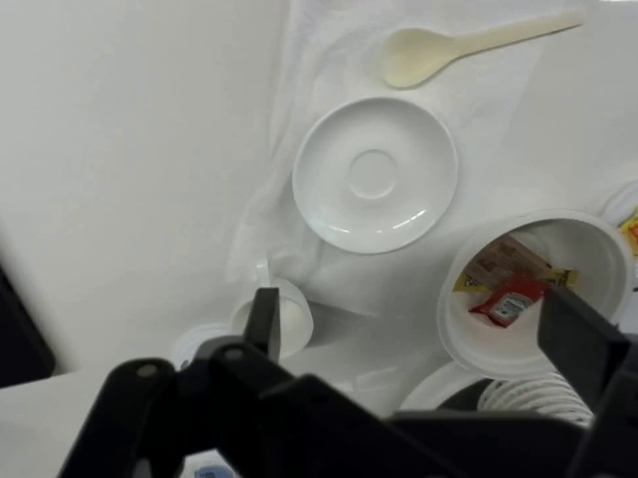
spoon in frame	YES
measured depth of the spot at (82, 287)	0.39 metres
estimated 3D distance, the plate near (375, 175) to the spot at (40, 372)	0.32 metres
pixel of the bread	Not in view
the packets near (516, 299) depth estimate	0.40 metres
